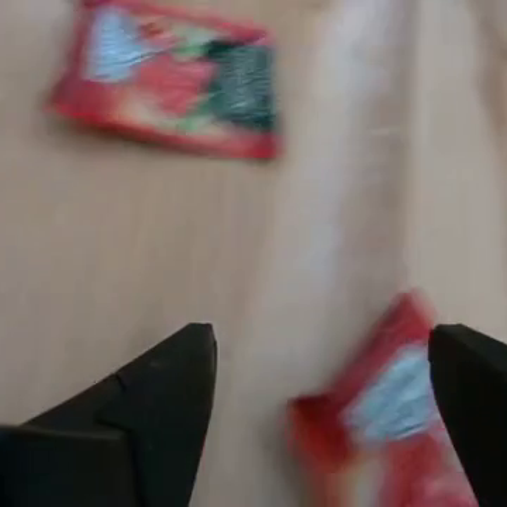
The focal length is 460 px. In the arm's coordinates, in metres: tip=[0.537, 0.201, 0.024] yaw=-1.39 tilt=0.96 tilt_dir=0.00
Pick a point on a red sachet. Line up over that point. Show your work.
Red sachet: at (390, 409)
Where the gripper would land: (307, 352)
Gap right in the image ~ 0.020 m
Gap up in the image ~ -0.015 m
Image right, in the arm's axes = (cos(yaw), sin(yaw)) = (cos(-1.39), sin(-1.39)) = (0.180, -0.984)
Image up, in the arm's axes = (-sin(yaw), cos(yaw)) = (0.984, 0.180)
Move = gap right * image right + gap up * image up = 0.020 * (0.180, -0.984) + (-0.015) * (0.984, 0.180) = (-0.011, -0.022) m
Target = tip + move = (0.537, 0.201) + (-0.011, -0.022) = (0.526, 0.179) m
Distance to move = sqrt((-0.011)**2 + (-0.022)**2) = 0.025 m
Lined up before the move (within 0.02 m)? 0.025 >= 0.02, so no
